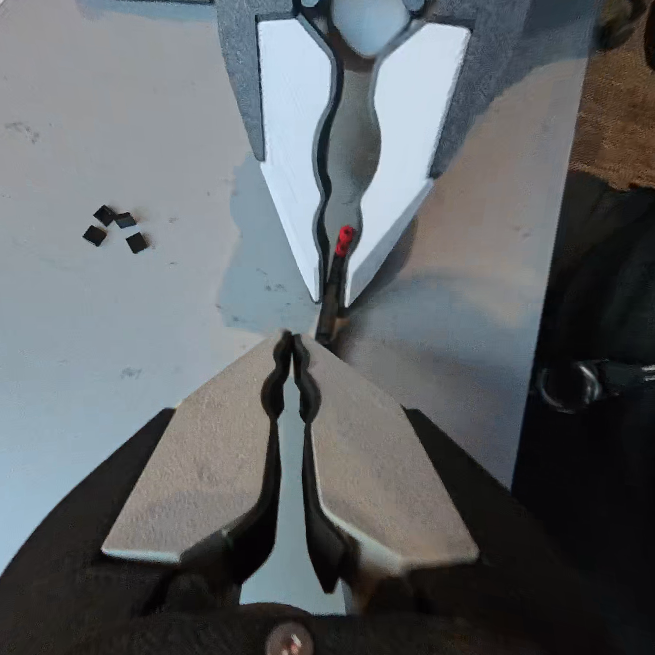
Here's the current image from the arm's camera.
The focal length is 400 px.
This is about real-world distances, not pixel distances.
From pixel (550,288) to pixel (538,301) it is 9.3 centimeters.
The range from the camera to the smooth grey worktop located at (52,309) is 18.0 centimeters.
The range from the camera to pixel (550,288) is 29.0 centimeters.
